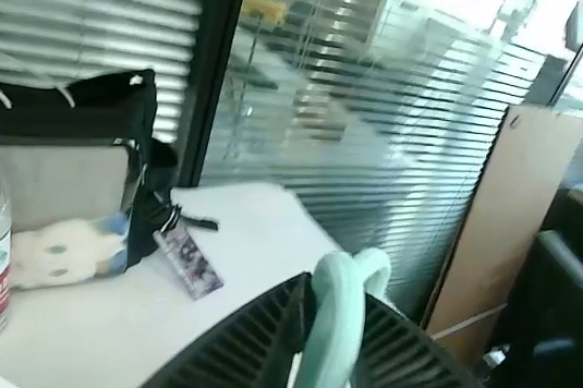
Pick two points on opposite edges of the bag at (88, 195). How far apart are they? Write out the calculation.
Actual size ~ 23.2 cm
Opposite edges: (74, 83), (99, 275)
Size in pixels = sqrt((99 - 74)**2 + (275 - 83)**2) = 194 px
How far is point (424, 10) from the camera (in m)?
0.881
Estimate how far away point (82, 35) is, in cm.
61.8
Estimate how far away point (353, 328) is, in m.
0.113
